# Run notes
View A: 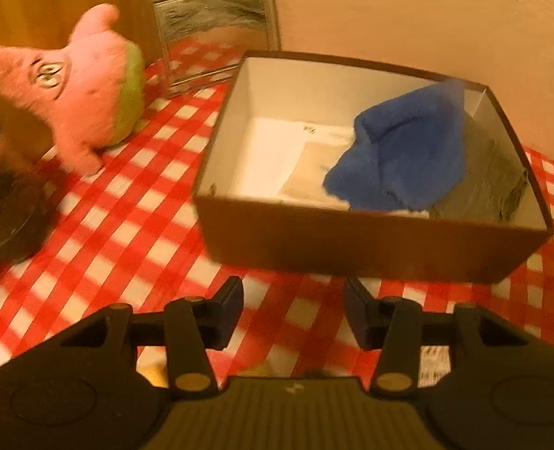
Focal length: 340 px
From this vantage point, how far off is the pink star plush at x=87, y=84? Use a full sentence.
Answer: From the lens, the pink star plush at x=87, y=84 is about 344 mm away.
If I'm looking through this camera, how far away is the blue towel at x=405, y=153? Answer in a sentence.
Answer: The camera's distance to the blue towel at x=405, y=153 comes out to 387 mm.
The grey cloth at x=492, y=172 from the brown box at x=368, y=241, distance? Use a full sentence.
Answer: The estimated distance from the brown box at x=368, y=241 to the grey cloth at x=492, y=172 is 192 mm.
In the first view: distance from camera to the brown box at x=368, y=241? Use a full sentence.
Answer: The camera is separated from the brown box at x=368, y=241 by 284 mm.
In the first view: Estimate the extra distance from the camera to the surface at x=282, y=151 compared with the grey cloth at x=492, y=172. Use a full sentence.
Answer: From the camera, the surface at x=282, y=151 is more distant than the grey cloth at x=492, y=172 by 115 mm.
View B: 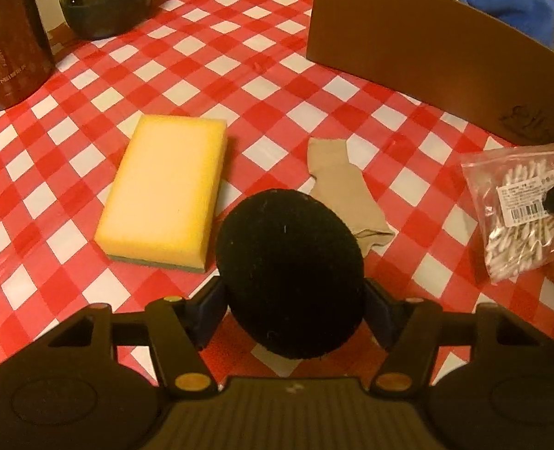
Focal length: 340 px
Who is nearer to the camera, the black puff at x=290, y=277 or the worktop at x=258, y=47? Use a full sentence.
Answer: Of the worktop at x=258, y=47 and the black puff at x=290, y=277, the one nearer the lens is the black puff.
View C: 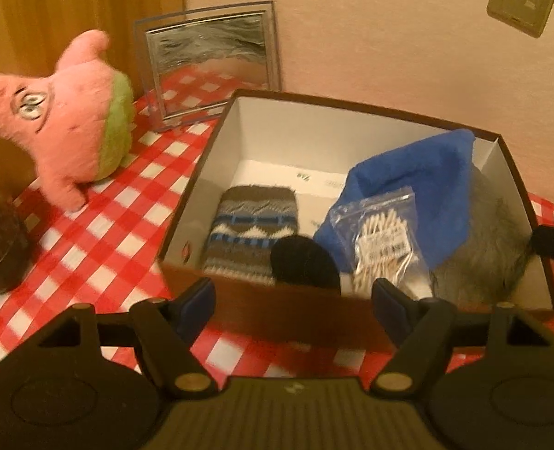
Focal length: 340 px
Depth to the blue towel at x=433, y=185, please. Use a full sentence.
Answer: In camera coordinates, the blue towel at x=433, y=185 has a depth of 349 mm.
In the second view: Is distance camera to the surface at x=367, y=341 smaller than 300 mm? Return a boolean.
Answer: true
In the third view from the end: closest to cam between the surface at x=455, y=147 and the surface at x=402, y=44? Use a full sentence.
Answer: Out of the surface at x=455, y=147 and the surface at x=402, y=44, closest to the camera is the surface at x=455, y=147.
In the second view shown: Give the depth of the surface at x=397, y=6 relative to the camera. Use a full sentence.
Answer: The surface at x=397, y=6 lies at roughly 231 mm from the camera.
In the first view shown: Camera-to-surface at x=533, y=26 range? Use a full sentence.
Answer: From the lens, the surface at x=533, y=26 is about 337 mm away.
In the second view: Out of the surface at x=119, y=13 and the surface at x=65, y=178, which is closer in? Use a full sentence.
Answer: Weighing the surface at x=119, y=13 against the surface at x=65, y=178 for camera distance, the nearer is the surface at x=65, y=178.
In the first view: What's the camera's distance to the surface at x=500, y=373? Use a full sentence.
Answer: As far as I can tell, the surface at x=500, y=373 is 57 mm from the camera.
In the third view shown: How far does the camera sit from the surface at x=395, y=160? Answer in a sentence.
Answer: The camera's distance to the surface at x=395, y=160 comes out to 359 mm.
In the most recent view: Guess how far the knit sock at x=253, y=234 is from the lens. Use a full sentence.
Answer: From where the picture was taken, the knit sock at x=253, y=234 is about 361 mm away.
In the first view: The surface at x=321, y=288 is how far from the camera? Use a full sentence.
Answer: The distance between the lens and the surface at x=321, y=288 is 345 mm.
